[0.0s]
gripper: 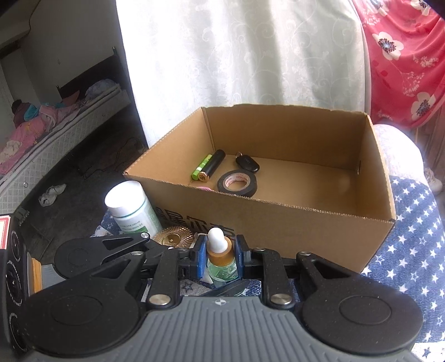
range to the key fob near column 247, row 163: 37.6 centimeters
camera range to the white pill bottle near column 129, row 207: 22.1 centimeters
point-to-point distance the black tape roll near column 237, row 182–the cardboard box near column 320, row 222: 21.2 centimeters
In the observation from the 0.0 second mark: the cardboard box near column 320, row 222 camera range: 15.5 centimeters
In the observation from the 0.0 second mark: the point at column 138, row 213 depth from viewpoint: 23.2 centimeters
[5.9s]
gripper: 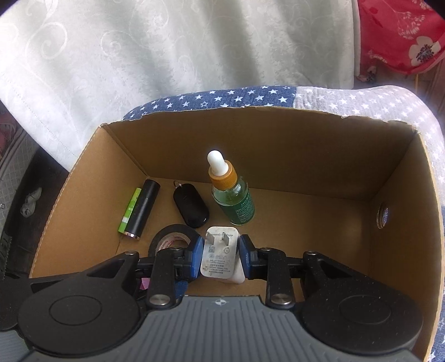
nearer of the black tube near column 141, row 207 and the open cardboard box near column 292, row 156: the open cardboard box
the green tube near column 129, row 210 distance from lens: 25.1 centimeters
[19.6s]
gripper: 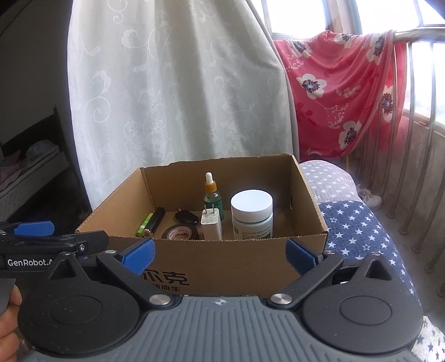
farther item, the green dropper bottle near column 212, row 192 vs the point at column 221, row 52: the point at column 221, row 52
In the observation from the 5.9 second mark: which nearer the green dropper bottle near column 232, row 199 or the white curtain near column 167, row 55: the green dropper bottle
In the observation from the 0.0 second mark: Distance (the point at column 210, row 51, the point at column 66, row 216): 148.1 centimeters
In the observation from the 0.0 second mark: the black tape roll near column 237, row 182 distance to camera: 35.6 centimeters
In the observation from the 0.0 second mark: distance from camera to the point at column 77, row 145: 157.8 centimeters
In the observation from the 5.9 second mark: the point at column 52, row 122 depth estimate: 24.9 centimeters
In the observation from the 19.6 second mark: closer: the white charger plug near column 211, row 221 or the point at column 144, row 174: the white charger plug near column 211, row 221
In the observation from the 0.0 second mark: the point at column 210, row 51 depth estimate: 52.5 centimeters
